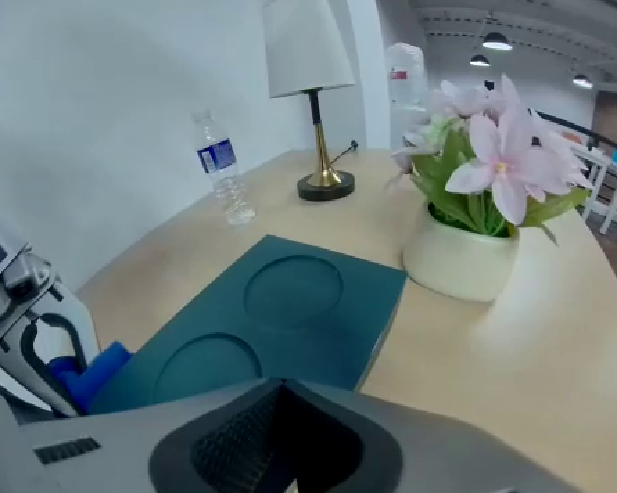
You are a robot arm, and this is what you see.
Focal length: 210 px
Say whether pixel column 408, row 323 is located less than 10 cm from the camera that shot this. No
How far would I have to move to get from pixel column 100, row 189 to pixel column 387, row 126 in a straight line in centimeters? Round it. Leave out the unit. 154
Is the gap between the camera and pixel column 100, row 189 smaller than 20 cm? No
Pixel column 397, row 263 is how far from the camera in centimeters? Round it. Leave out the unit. 26
